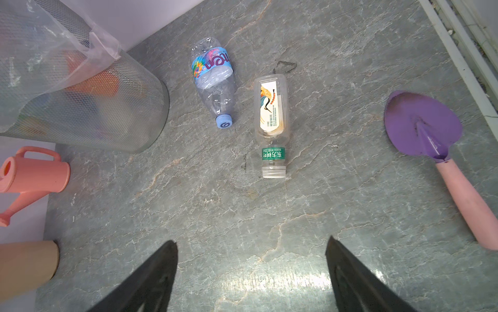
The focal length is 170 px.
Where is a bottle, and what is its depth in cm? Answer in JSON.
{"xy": [211, 65], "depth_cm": 36.4}
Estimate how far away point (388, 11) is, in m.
0.304
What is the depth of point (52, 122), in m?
0.287
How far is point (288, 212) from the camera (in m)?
0.303
